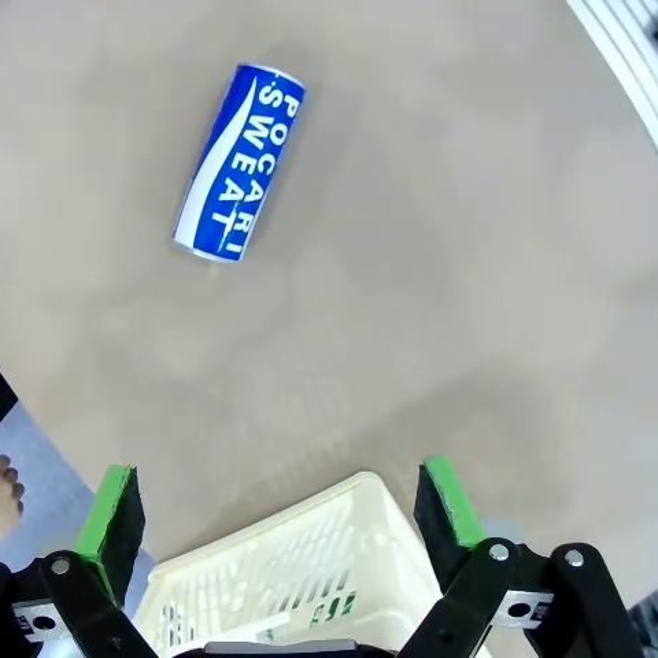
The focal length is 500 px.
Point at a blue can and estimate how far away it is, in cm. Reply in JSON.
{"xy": [248, 136], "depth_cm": 30.0}
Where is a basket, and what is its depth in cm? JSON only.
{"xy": [337, 568], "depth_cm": 31.4}
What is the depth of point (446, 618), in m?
0.074
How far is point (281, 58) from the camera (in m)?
0.327
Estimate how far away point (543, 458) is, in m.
0.394
